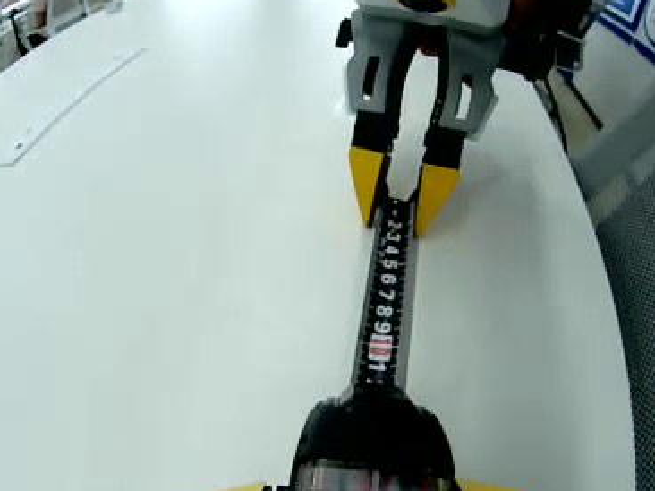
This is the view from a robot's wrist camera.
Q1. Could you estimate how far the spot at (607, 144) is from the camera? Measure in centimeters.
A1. roughly 28.2cm

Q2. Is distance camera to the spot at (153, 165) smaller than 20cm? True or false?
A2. false

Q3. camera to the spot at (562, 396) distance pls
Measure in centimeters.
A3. roughly 16.5cm

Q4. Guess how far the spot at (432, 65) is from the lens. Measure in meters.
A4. roughly 0.436m

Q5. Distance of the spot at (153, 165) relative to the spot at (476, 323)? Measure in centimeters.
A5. roughly 27.1cm

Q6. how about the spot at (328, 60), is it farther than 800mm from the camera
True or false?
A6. false

